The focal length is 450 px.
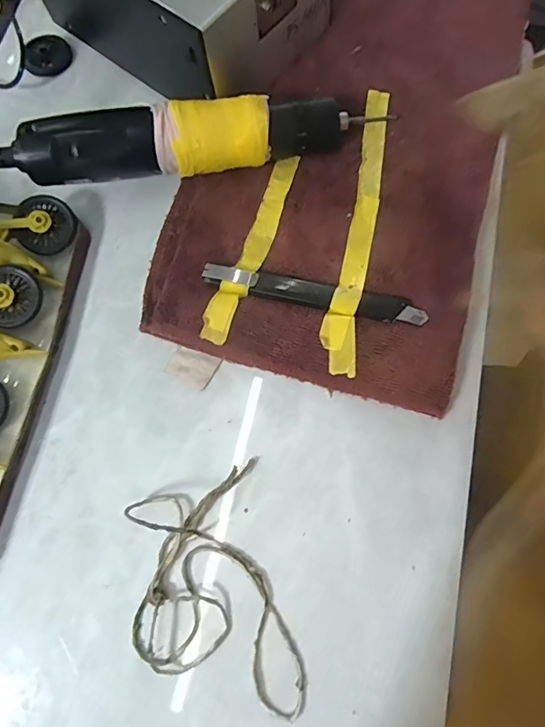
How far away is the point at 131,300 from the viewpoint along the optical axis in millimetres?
300

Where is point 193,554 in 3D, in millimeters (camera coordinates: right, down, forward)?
(-45, 108, 253)

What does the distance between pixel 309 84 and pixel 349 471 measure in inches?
10.86

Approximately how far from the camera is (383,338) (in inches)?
10.69

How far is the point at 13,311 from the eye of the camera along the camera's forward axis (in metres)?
0.282

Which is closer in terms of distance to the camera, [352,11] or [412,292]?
[412,292]

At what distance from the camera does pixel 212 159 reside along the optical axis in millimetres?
285

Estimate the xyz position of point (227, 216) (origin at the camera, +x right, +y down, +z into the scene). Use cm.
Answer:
(-3.0, -9.9, 30.3)

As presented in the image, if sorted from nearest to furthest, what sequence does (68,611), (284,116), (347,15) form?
(68,611)
(284,116)
(347,15)

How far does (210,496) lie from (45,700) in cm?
13.5

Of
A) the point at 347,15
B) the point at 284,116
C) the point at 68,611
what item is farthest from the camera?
the point at 347,15

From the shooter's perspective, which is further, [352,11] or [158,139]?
[352,11]

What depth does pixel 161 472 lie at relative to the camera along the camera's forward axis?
0.267 m

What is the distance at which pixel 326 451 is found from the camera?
26.8cm

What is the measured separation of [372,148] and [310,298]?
0.403ft

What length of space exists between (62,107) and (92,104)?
26mm

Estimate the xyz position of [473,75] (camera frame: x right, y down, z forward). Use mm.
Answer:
(141, -202, 314)

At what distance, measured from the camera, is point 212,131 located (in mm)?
273

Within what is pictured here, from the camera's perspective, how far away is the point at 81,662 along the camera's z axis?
0.245m

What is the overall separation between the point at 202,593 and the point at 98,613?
0.061m

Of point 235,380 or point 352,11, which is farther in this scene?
point 352,11

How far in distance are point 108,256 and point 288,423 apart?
0.169 meters

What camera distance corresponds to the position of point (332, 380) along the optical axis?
0.270 m
